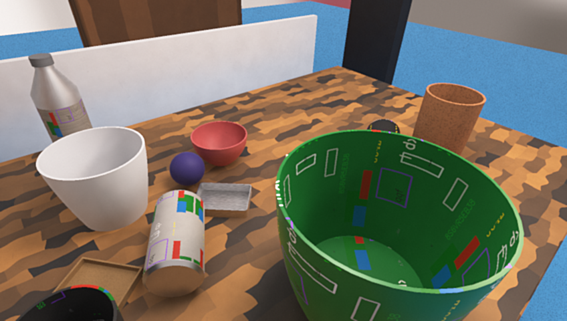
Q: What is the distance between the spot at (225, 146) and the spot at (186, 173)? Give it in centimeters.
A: 13.6 cm
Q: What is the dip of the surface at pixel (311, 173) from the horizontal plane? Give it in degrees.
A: 84°
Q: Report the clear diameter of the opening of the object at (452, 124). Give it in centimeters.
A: 8.9 cm
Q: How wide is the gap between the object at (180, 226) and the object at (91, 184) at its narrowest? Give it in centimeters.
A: 3.2 cm
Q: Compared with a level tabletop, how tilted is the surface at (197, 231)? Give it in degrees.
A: 57°
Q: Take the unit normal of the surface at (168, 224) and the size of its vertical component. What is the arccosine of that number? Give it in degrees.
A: 8°
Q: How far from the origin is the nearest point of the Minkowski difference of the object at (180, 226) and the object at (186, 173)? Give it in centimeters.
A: 6.5 cm
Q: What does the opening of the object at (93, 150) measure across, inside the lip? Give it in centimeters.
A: 12.2 cm
